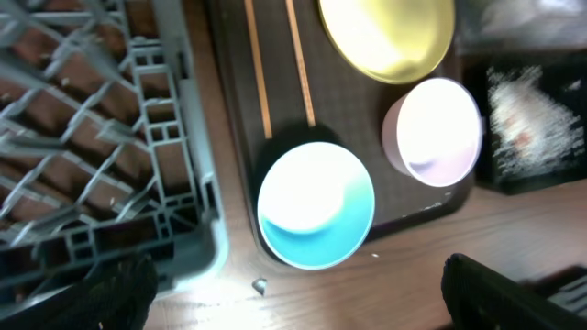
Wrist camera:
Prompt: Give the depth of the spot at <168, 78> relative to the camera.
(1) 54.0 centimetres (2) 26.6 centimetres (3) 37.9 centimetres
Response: 2

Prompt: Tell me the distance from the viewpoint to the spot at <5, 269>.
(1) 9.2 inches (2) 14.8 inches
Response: 1

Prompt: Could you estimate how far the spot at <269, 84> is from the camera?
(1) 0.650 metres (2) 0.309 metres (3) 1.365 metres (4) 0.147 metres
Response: 2

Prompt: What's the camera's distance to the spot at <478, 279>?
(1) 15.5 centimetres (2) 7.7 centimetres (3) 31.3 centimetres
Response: 2

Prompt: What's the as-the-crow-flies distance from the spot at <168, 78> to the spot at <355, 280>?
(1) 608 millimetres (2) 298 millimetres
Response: 2

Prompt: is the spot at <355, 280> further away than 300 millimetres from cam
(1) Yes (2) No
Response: 1

